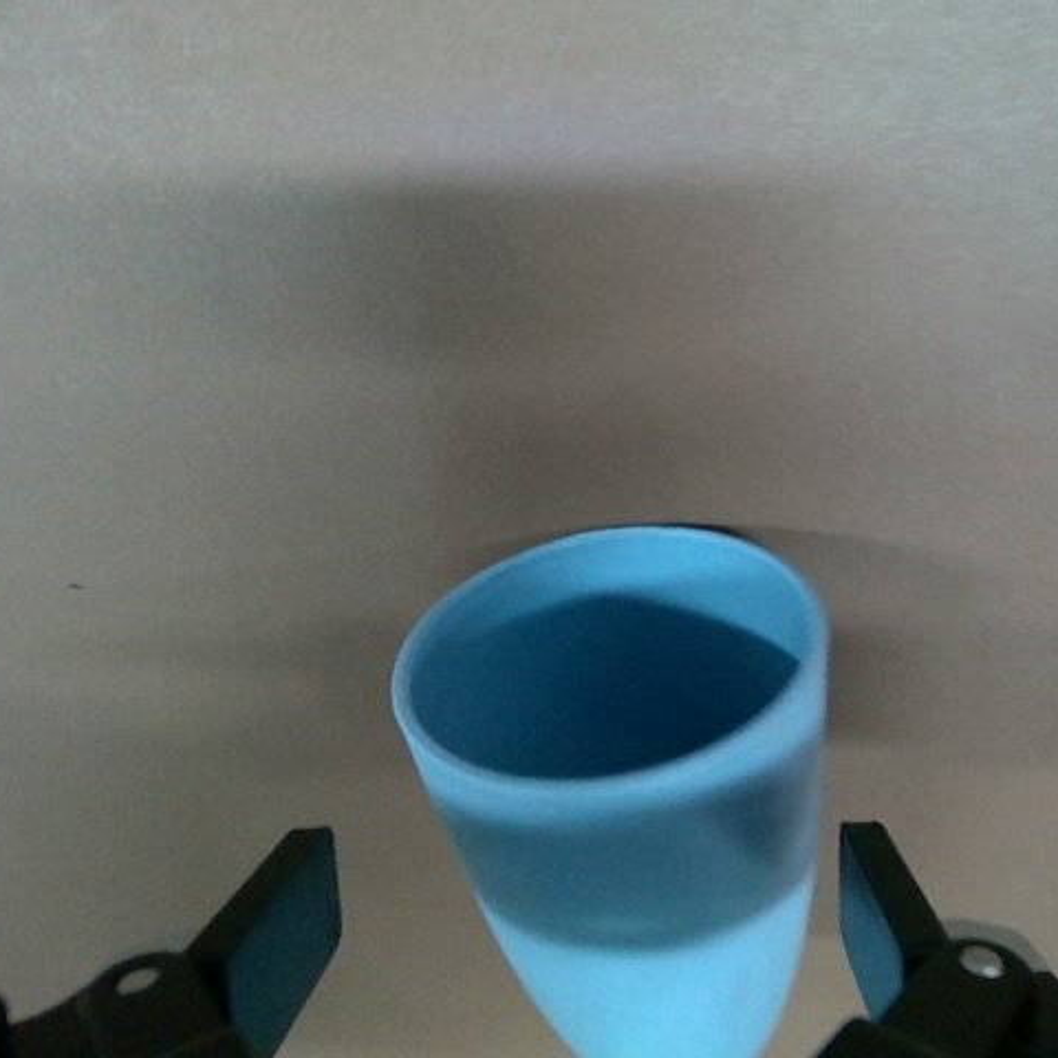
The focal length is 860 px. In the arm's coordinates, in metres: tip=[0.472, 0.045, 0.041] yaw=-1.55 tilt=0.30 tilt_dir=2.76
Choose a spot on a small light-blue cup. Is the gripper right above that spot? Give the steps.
Small light-blue cup: at (609, 699)
Spot straight below the gripper: (590, 842)
Offset right in the picture ≈ -0.002 m
Offset up in the picture ≈ 0.005 m
Picture right, in the arm's axes = (cos(yaw), sin(yaw)) = (cos(-1.55), sin(-1.55)) = (0.021, -1.000)
Picture up, in the arm's axes = (-sin(yaw), cos(yaw)) = (1.000, 0.021)
Move = offset right · picture right + offset up · picture up = -0.002 · (0.021, -1.000) + 0.005 · (1.000, 0.021) = (0.005, 0.002) m
Goal = tip + move = (0.472, 0.045) + (0.005, 0.002) = (0.477, 0.047) m
Distance to move = √(0.005² + 0.002²) = 0.005 m
Lined up (within 0.02 m)? 0.005 < 0.02, so yes
